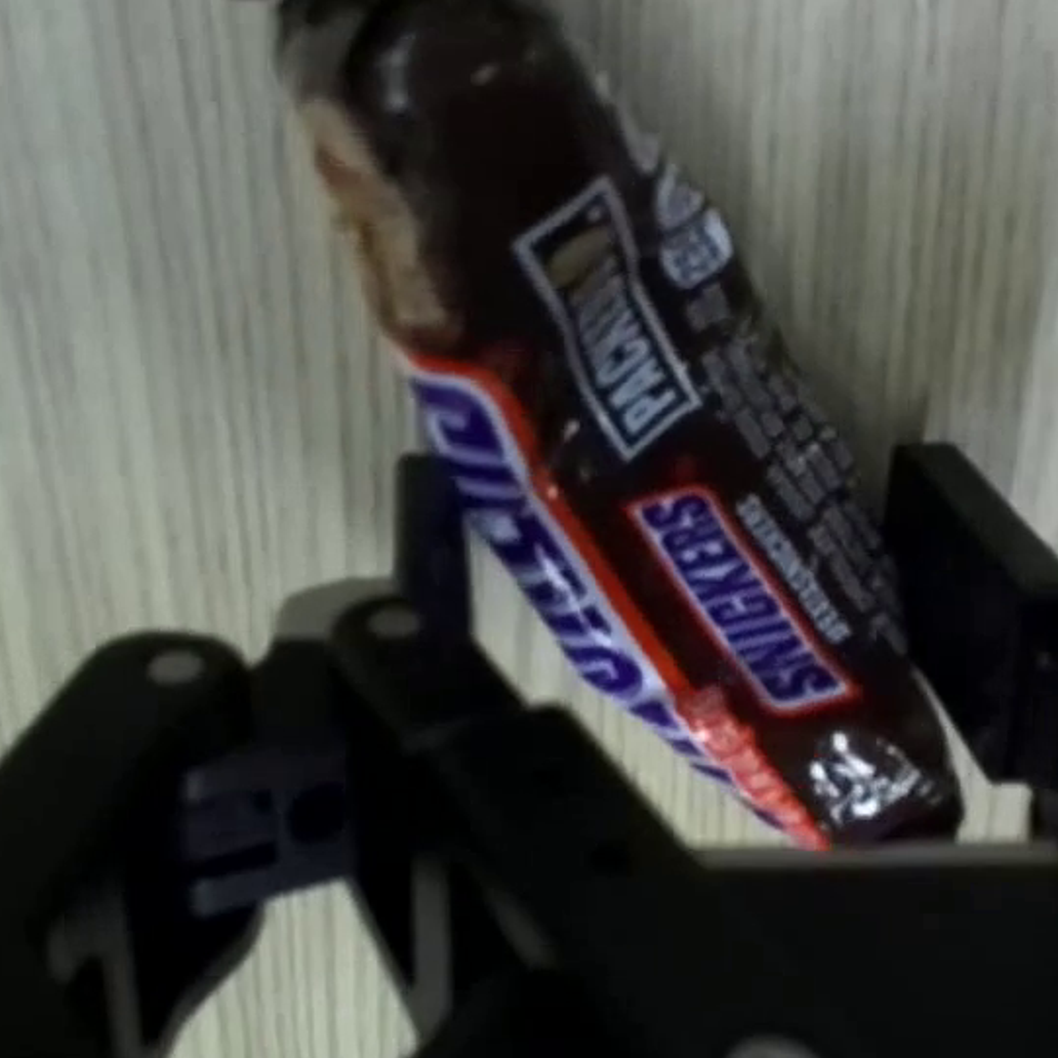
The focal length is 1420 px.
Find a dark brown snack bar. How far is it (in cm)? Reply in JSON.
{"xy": [647, 453], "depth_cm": 14.1}
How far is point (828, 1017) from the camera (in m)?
0.072
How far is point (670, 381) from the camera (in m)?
0.140
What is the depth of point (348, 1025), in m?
0.219
